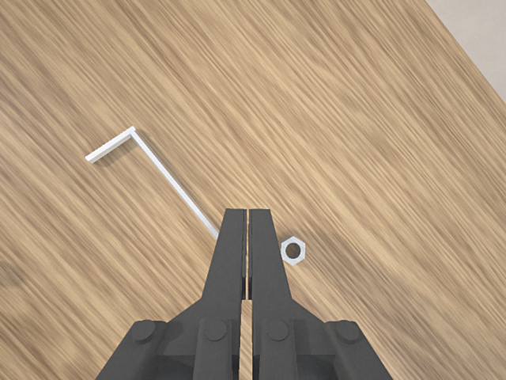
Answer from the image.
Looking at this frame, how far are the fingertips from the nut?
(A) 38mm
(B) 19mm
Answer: (A)
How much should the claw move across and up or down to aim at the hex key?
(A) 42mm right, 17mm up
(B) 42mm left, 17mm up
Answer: (B)
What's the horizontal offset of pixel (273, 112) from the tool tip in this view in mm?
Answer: 14mm right.
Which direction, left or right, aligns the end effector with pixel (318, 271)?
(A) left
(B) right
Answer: (B)
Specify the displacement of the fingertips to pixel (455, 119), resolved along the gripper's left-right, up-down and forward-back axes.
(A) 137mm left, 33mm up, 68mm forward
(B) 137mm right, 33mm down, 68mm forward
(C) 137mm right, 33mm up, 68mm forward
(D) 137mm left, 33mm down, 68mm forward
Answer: (C)
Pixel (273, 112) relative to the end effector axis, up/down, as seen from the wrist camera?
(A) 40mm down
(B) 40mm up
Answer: (B)
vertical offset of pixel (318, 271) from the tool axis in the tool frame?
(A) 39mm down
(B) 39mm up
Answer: (A)
